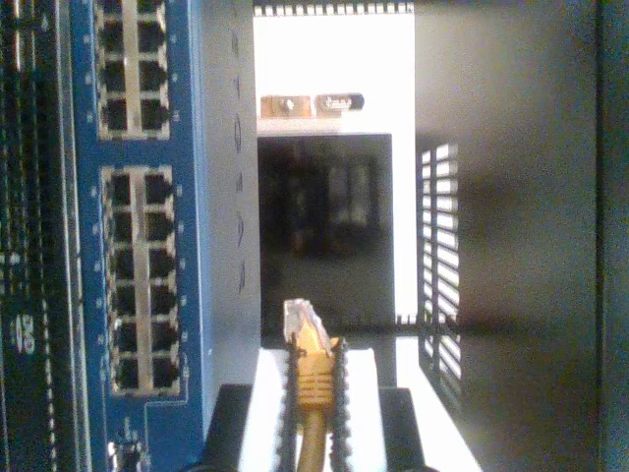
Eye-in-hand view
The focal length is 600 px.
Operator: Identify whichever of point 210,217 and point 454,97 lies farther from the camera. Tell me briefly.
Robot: That would be point 454,97.
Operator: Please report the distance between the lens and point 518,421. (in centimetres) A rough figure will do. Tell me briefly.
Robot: Close to 35 centimeters.
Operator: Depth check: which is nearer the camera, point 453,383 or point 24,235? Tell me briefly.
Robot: It's point 24,235.
